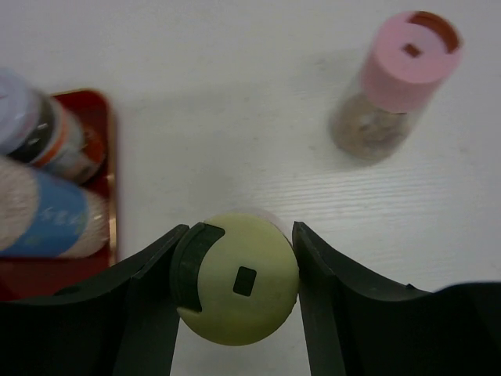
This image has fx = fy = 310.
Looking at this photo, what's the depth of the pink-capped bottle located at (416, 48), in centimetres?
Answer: 16.9
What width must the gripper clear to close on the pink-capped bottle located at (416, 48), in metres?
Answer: 0.046
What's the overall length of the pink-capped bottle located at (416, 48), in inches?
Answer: 4.6
